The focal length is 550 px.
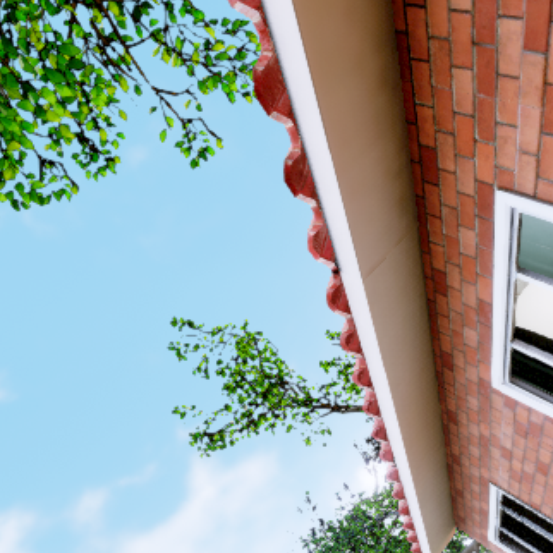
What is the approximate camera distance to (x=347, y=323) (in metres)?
4.06

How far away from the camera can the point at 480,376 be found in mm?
4454

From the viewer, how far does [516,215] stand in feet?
10.2

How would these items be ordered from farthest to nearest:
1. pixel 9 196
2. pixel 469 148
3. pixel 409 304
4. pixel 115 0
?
1. pixel 9 196
2. pixel 115 0
3. pixel 409 304
4. pixel 469 148

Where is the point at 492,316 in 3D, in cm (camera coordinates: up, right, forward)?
(-30, 157, 383)

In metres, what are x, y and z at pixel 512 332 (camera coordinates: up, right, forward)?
(-0.41, 1.73, 3.82)

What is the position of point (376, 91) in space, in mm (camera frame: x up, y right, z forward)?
(931, 551, 3040)

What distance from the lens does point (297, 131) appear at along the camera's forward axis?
3.18m

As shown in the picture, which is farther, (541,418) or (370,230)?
(541,418)

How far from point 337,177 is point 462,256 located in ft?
3.84

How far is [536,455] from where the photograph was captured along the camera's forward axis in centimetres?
460

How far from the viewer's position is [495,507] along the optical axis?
6037 millimetres

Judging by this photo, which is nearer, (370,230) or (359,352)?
(370,230)

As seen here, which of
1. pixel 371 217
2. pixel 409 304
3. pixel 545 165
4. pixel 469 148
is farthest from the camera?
pixel 409 304

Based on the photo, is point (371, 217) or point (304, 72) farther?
point (371, 217)

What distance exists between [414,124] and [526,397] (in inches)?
91.8

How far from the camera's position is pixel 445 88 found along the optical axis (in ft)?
9.68

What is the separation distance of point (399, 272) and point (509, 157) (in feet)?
3.83

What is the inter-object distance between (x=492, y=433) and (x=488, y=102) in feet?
11.0

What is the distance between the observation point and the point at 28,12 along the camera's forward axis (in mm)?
6745

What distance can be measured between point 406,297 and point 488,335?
2.29 ft

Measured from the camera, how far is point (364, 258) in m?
3.49

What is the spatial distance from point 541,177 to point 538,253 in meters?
0.71
